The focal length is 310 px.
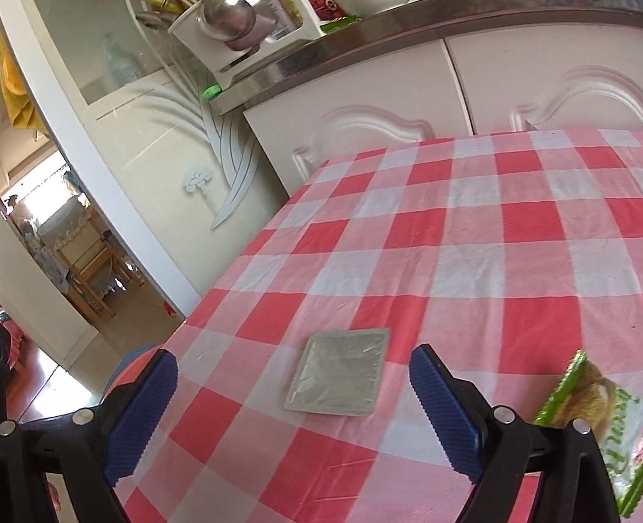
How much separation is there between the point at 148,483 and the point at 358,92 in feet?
1.782

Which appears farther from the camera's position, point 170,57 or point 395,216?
point 170,57

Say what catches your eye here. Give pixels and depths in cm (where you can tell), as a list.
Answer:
- silver foil packet (338,373): 18.5 cm
- green snack wrapper (621,437)

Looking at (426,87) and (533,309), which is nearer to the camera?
(533,309)

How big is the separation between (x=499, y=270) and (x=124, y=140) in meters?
0.590

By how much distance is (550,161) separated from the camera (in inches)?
10.25

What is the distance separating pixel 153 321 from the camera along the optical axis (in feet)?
5.422

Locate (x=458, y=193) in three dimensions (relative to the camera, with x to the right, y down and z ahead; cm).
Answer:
(14.2, -6.9, 29.3)

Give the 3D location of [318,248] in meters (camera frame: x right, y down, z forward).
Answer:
(-0.003, -0.014, 0.328)

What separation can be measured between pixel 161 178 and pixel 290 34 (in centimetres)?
34.9

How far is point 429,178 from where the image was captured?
0.340 meters

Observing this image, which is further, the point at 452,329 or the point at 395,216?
the point at 395,216

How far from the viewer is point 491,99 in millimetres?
336

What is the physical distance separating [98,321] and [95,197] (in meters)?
2.258

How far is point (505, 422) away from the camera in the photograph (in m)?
0.066

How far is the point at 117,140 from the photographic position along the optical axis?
0.437 meters

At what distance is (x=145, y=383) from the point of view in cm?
8.0

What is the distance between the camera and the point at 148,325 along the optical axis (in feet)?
5.336
